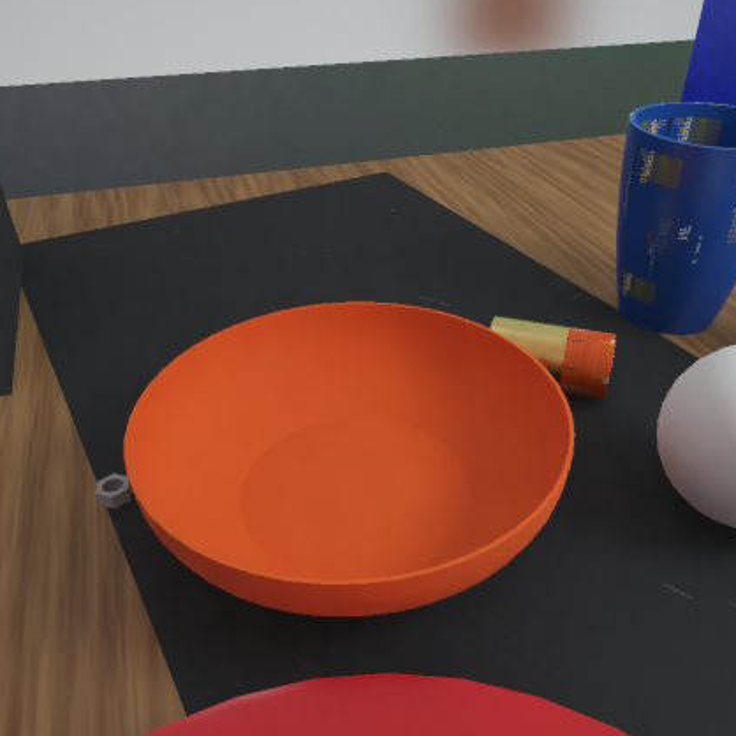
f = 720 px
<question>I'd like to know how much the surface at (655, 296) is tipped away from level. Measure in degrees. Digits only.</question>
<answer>79</answer>
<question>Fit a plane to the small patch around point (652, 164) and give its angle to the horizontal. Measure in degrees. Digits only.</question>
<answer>88</answer>
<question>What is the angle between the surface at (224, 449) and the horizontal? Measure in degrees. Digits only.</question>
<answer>30</answer>
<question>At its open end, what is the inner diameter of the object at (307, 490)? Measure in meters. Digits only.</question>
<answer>0.17</answer>
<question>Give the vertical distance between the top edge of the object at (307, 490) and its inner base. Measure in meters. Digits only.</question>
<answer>0.04</answer>
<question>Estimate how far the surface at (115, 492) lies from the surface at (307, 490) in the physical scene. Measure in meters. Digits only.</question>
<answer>0.08</answer>
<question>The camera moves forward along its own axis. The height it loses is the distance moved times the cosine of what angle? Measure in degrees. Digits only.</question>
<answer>56</answer>
